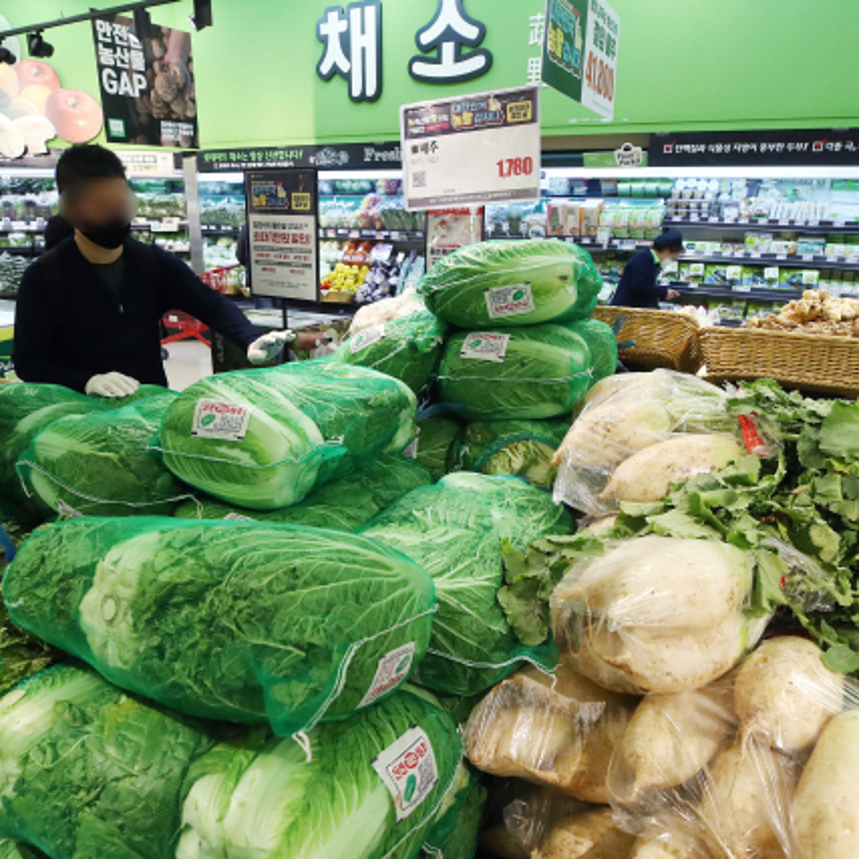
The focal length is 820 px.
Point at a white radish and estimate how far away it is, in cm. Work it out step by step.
Pixel: (670, 741)
Edges: (610, 791), (731, 691)
Size in pixels = √((731 - 610)² + (791 - 691)²) = 157 px
Actual size ≈ 19.8 cm
Distance = focal length · actual size / size in pixels = 820 · 19.8 / 157 = 103.4 cm
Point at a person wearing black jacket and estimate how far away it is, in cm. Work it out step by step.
Pixel: (111, 292)
Edges: (55, 172), (161, 385)
Size in pixels = √((161 - 55)² + (385 - 172)²) = 238 px
Actual size ≈ 68.2 cm
Distance = focal length · actual size / size in pixels = 820 · 68.2 / 238 = 235.0 cm
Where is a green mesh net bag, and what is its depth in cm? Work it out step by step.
Pixel: (226, 614)
Edges: (5, 582), (427, 638)
Size in pixels = √((427 - 5)² + (638 - 582)²) = 426 px
Actual size ≈ 50.6 cm
Distance = focal length · actual size / size in pixels = 820 · 50.6 / 426 = 97.4 cm
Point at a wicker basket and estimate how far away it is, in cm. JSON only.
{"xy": [809, 361], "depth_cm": 236.8}
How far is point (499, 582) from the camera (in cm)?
118.7
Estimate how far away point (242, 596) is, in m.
0.944
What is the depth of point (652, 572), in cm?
103.2
